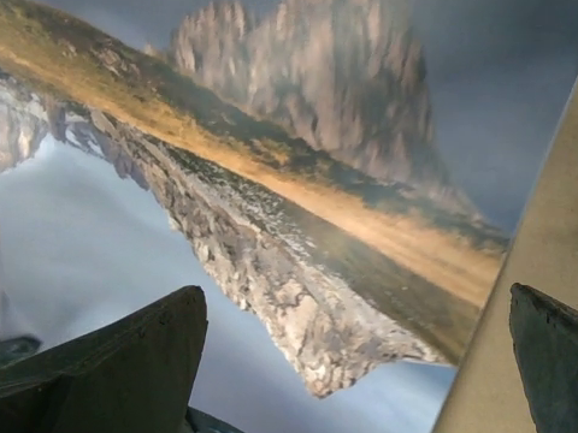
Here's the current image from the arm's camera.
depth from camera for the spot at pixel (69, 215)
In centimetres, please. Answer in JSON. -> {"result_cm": 33.8}
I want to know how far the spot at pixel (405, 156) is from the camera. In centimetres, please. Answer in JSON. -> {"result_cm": 17.5}
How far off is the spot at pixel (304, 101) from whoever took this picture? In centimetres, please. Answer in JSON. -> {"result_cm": 19.1}
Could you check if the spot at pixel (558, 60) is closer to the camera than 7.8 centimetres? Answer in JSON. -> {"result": false}
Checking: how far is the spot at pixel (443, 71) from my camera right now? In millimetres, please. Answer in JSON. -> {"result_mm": 153}
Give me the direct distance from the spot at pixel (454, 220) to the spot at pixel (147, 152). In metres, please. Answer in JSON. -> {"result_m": 0.160}
